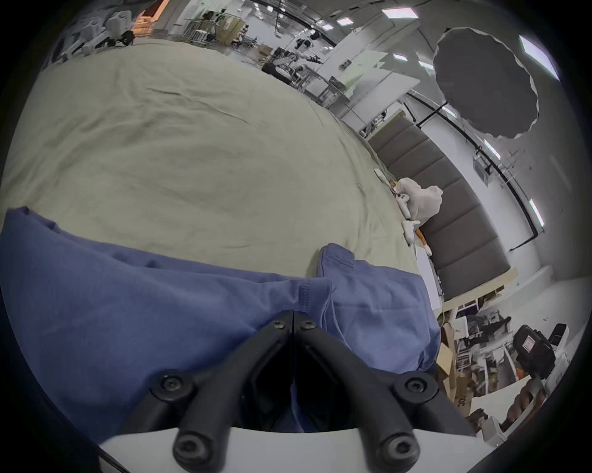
**Looking at this photo, would you say the shirt seen at (x=161, y=305) is nearer to the camera than point (x=343, y=95)?
A: Yes B: No**
A

**I'm trying to figure out how much farther back point (x=356, y=131) is than point (x=238, y=336). Any idea?
A: 1278 mm B: 2269 mm**
B

**How far is the shirt seen at (x=161, y=305) away from point (x=345, y=168)?
A: 3057 mm B: 815 mm C: 421 mm D: 1578 mm**
C

**How much distance lies between point (x=175, y=187) and point (x=343, y=95), point to point?
A: 4070 mm B: 2633 mm C: 1704 mm D: 1102 mm**
A

**Give the depth of point (x=175, y=187) relative to the camera.
A: 231 mm B: 111 mm**
B

**Calculate the distance from point (x=385, y=151) to point (x=264, y=257).
A: 807 mm B: 1131 mm**
B

**Under 1300 mm from the camera, point (x=385, y=151)?
A: No B: Yes**
B

**I'd like to know the distance between point (x=238, y=336) and point (x=356, y=131).
A: 9627 mm B: 1704 mm C: 5405 mm D: 3035 mm**
D

